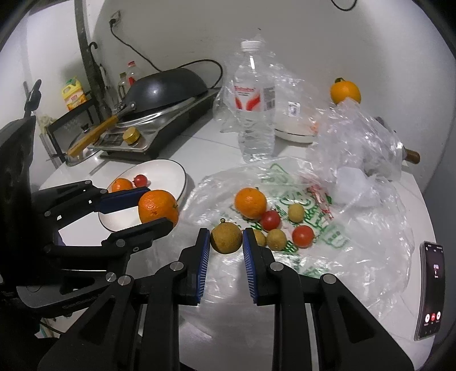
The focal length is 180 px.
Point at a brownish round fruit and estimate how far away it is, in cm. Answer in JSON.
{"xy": [226, 237], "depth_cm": 11.7}
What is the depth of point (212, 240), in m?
0.120
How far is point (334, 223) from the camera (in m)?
0.203
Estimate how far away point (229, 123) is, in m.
0.439
